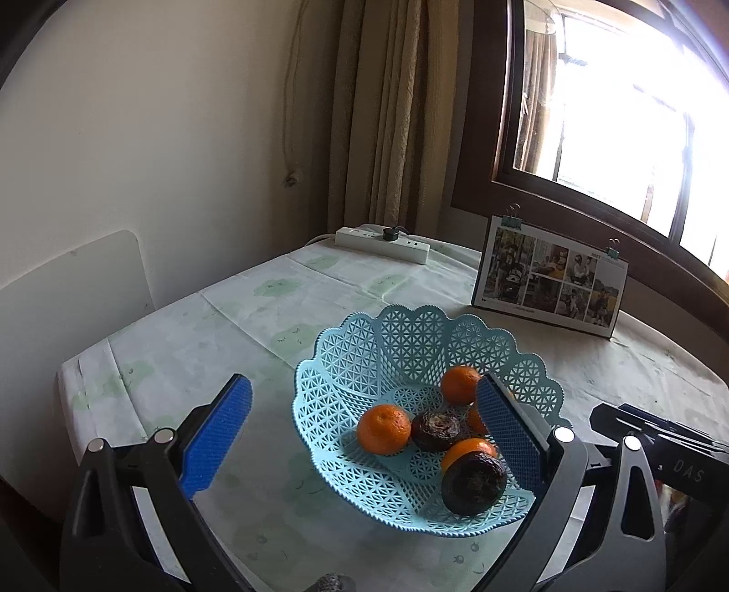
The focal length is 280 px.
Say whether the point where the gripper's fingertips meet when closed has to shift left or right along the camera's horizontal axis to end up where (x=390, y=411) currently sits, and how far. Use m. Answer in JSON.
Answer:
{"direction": "right", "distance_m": 0.021}

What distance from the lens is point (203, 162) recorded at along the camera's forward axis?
524mm

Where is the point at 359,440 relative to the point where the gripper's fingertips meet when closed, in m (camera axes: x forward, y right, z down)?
(0.053, -0.002, 0.067)

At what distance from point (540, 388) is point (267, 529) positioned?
24.2cm

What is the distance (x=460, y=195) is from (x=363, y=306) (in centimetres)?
63.8

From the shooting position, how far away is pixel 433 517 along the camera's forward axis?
127 mm

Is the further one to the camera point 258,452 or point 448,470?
point 258,452

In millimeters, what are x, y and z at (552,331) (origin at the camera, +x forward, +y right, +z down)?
(361, 296, 51)

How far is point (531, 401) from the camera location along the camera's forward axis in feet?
0.669

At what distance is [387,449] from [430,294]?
28.3 centimetres

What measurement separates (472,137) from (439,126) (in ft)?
0.426

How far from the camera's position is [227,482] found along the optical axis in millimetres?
152

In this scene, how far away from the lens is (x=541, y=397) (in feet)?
0.644

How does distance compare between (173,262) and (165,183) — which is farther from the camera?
(173,262)

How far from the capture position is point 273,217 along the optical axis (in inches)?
30.14

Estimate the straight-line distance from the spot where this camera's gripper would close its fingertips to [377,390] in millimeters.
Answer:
125

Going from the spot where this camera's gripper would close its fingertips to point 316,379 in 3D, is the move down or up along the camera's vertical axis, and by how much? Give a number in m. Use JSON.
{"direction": "down", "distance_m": 0.026}

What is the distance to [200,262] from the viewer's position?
2.038ft

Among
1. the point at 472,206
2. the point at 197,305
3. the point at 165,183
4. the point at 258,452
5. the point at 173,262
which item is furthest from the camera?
the point at 472,206

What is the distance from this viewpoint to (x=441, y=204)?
858mm

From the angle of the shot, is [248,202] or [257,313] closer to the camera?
[257,313]

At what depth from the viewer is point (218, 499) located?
138mm

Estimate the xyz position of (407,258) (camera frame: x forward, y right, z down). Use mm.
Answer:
(522, 85, -77)

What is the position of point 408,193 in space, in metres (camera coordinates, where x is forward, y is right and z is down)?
(0.781, 0.138, -0.313)

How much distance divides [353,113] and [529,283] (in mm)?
687

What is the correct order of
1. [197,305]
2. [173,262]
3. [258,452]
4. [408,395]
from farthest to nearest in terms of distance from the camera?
[173,262] → [197,305] → [408,395] → [258,452]

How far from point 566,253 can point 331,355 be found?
0.387m
